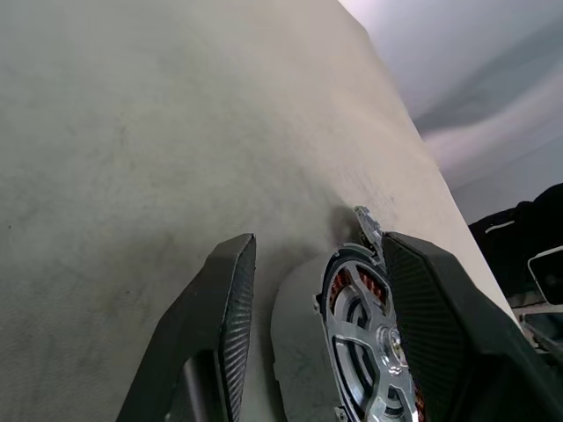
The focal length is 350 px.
> Depth ordering question: the spot at pixel (x=178, y=300) in front of the spot at pixel (x=47, y=302) relative to the camera? Answer in JSON.
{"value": true}
> distance from camera to the spot at pixel (x=29, y=225)? [centimetres] Answer in JSON.
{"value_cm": 10.0}
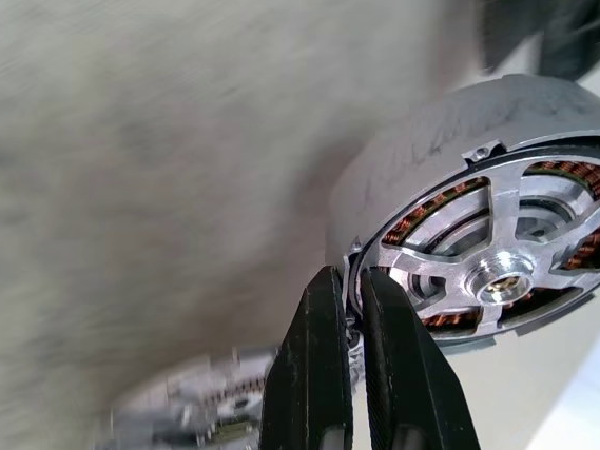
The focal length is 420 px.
> Depth ordering question: the spot at pixel (x=332, y=324) in front of the spot at pixel (x=2, y=384) relative to the camera? Answer in JSON.
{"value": true}
> distance from camera to the spot at pixel (x=374, y=255)? [centimetres] Answer in JSON.
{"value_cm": 9.4}
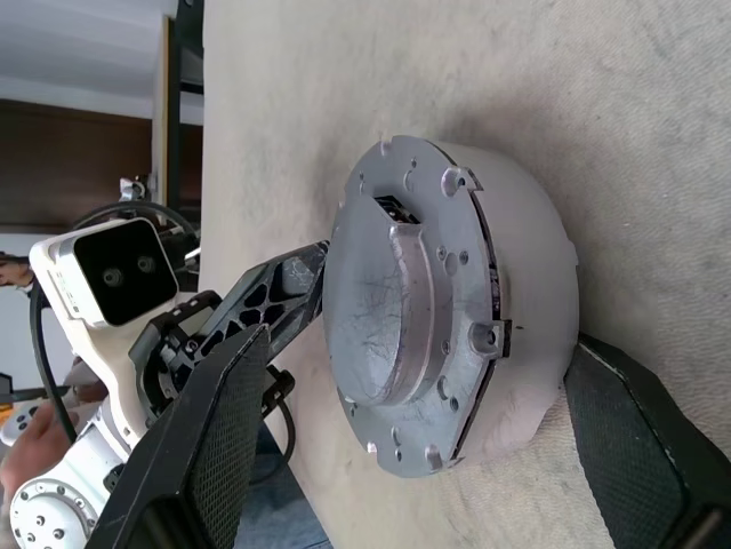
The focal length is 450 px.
> Depth ordering question: the spot at pixel (x=320, y=517) in front of the spot at pixel (x=127, y=236) relative to the camera? Answer in JSON.
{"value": false}
> distance from camera to the spot at pixel (x=536, y=451)? [centimetres] Answer in JSON.
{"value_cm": 12.4}
